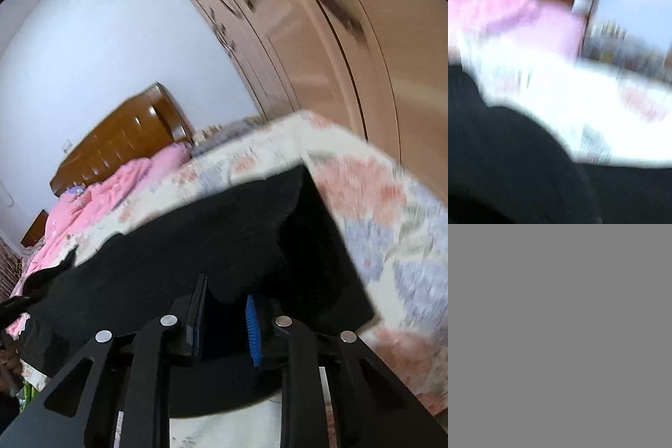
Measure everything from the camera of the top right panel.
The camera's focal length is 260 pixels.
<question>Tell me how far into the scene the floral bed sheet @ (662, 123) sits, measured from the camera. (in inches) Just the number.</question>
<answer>14.5</answer>
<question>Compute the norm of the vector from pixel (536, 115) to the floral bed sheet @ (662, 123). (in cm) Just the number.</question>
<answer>18.7</answer>
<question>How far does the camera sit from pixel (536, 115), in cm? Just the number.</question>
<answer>31.8</answer>
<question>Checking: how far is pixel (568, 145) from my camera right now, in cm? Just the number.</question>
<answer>28.2</answer>
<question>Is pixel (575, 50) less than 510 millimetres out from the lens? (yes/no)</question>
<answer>No</answer>
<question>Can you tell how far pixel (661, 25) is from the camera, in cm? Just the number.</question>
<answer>164.8</answer>
